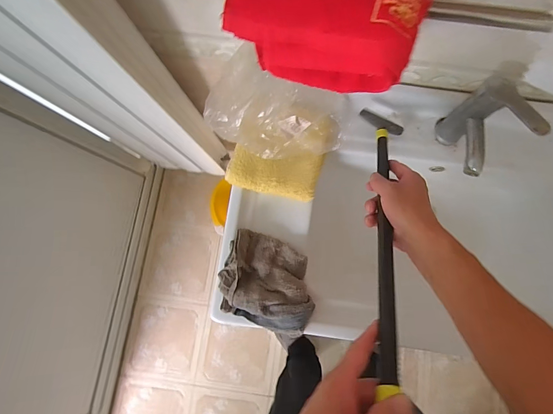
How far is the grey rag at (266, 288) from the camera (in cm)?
54.9
